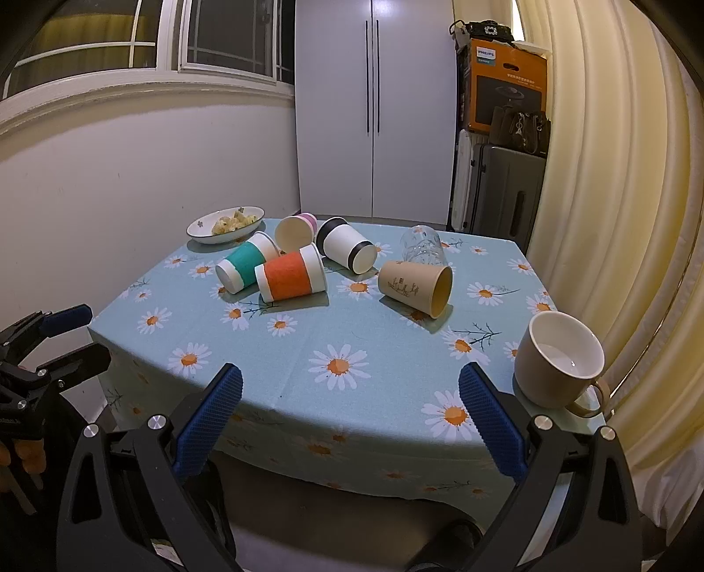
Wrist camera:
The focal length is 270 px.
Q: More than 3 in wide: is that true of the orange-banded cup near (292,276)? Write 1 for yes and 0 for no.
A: 0
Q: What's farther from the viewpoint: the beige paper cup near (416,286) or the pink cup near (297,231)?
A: The farther one is the pink cup.
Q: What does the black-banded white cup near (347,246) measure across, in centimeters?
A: My estimate is 6.2 cm.
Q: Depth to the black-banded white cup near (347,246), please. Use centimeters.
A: The camera is 42.3 cm from the black-banded white cup near (347,246).
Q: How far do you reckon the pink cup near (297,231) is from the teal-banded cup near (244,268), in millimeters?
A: That's roughly 141 mm.
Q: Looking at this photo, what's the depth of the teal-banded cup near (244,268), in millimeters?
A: Somewhere near 383 mm.
